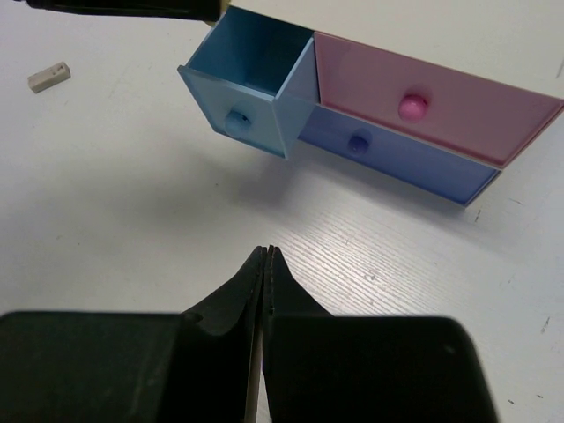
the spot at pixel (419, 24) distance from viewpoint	0.21m
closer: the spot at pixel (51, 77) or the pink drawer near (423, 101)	the pink drawer near (423, 101)
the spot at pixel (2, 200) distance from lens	0.42m
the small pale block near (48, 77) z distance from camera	0.46m
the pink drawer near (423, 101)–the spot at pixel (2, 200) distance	0.48m
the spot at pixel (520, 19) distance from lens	0.20m
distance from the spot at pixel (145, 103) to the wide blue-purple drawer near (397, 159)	0.32m
